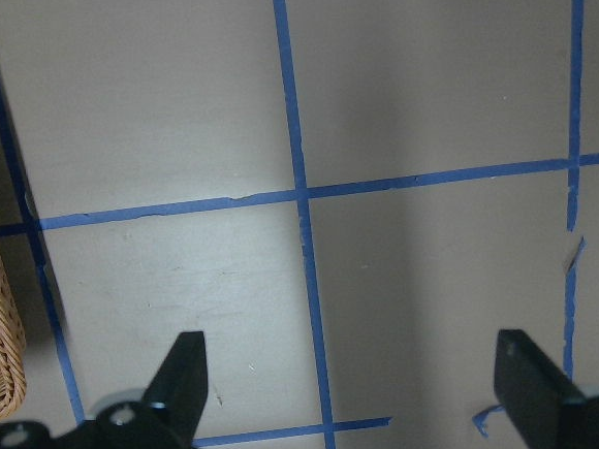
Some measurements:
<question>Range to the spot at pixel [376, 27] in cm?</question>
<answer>38.5 cm.</answer>
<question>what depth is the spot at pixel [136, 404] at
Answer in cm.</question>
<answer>10.6 cm.</answer>
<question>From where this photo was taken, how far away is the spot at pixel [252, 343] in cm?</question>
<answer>45.2 cm.</answer>
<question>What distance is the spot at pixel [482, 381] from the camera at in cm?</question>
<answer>46.2 cm.</answer>
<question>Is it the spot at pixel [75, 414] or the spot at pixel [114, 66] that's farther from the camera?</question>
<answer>The spot at pixel [75, 414].</answer>
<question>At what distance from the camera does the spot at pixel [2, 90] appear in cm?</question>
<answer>39.6 cm.</answer>
